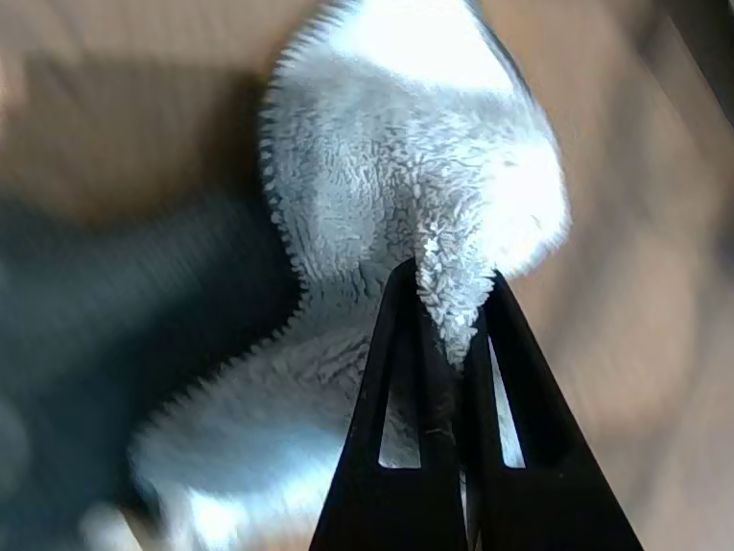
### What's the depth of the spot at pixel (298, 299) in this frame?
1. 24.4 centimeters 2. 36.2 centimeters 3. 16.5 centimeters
3. 16.5 centimeters

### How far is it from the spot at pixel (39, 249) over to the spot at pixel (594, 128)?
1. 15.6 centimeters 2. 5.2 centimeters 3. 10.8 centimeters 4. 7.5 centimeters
1. 15.6 centimeters

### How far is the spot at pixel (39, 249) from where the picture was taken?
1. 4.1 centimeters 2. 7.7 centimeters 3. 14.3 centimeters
3. 14.3 centimeters

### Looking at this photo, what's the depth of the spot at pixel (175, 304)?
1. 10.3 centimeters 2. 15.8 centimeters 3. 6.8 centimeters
2. 15.8 centimeters

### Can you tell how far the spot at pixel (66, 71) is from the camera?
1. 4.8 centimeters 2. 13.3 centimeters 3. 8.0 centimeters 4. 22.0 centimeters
2. 13.3 centimeters

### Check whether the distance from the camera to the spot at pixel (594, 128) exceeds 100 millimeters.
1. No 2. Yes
2. Yes

